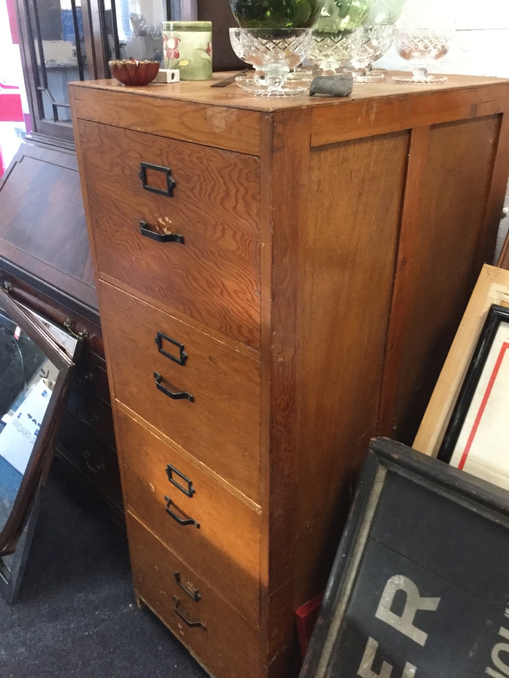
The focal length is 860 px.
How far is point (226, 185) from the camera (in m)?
1.666
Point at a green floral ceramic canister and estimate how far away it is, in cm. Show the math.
Pixel: (189, 48)
Edges: (179, 21), (199, 79)
Size in the image = sqrt((199 - 179)^2 + (79 - 21)^2) = 61 px
Actual size: about 13.9 cm
Distance = focal length * actual size / size in the image = 860 * 13.9 / 61 = 196.0 cm
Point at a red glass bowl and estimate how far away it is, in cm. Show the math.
Pixel: (133, 71)
Edges: (109, 69), (157, 72)
Size in the image = sqrt((157 - 109)^2 + (72 - 69)^2) = 48 px
Actual size: about 10.5 cm
Distance = focal length * actual size / size in the image = 860 * 10.5 / 48 = 188.1 cm
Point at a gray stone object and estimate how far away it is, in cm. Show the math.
Pixel: (332, 85)
Edges: (309, 86), (353, 84)
Size in the image = sqrt((353 - 309)^2 + (86 - 84)^2) = 44 px
Actual size: about 8.4 cm
Distance = focal length * actual size / size in the image = 860 * 8.4 / 44 = 164.2 cm
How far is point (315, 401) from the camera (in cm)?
190.7
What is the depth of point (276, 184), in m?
1.585
